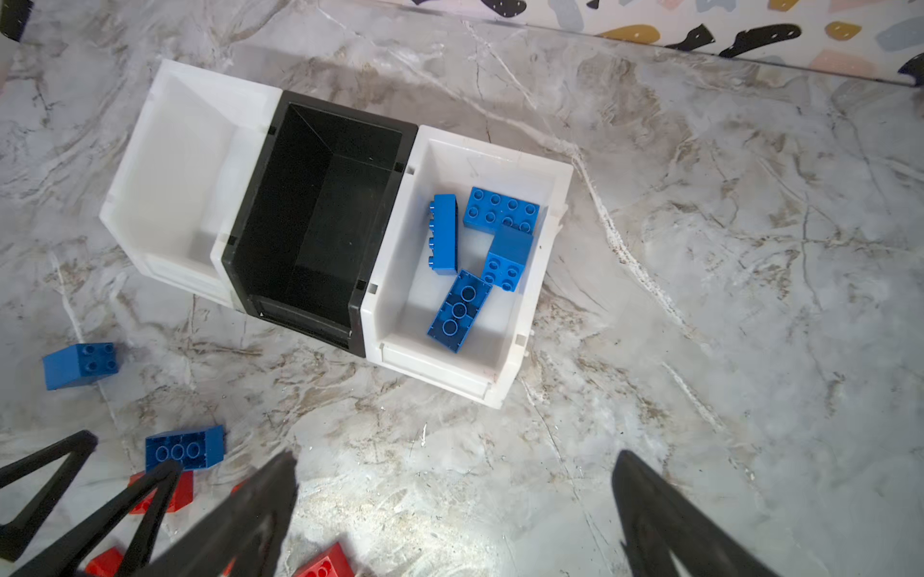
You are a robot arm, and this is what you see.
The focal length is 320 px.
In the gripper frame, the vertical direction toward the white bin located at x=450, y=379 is down.
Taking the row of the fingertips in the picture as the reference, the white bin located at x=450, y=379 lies above it.
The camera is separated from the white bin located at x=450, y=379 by 26.3cm.
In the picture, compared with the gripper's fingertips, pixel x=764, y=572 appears lower.
